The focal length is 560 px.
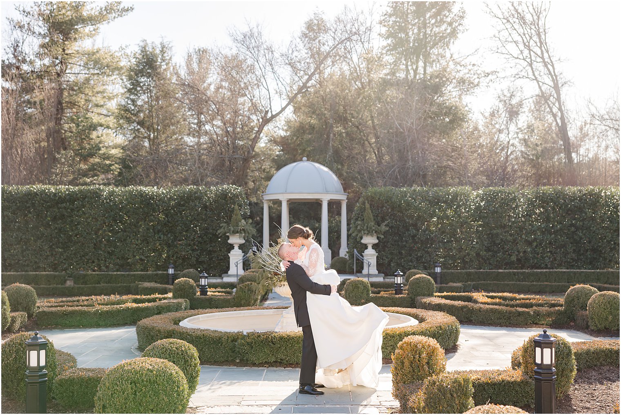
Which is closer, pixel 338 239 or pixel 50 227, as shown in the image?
pixel 50 227

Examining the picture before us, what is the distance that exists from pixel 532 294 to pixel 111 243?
15.5 meters

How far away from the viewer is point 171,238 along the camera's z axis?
22.0 m

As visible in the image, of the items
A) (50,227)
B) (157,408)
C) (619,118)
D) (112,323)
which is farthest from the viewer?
(619,118)

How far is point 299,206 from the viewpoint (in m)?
32.8

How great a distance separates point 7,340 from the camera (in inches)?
263

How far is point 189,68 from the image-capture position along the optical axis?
32.6 m

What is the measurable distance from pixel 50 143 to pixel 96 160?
2838 millimetres

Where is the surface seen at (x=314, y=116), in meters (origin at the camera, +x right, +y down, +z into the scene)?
(0.23, -5.42, 33.19)

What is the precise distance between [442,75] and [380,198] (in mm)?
11810

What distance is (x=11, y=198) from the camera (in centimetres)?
2114

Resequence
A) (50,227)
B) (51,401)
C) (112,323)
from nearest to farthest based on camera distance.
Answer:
(51,401)
(112,323)
(50,227)

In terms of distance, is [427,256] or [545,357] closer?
[545,357]

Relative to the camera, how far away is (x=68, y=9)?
2917 centimetres

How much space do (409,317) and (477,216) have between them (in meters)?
12.7

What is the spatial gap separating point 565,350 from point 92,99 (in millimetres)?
29893

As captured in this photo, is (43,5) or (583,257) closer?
(583,257)

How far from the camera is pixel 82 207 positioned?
70.8ft

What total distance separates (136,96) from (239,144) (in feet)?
22.1

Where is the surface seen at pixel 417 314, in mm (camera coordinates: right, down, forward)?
(2034, 2030, 10570)

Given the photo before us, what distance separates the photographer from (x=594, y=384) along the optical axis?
6.88m

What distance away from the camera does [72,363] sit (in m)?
6.89

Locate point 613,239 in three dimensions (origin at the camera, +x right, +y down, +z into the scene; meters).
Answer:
(11.58, 1.23, 21.19)
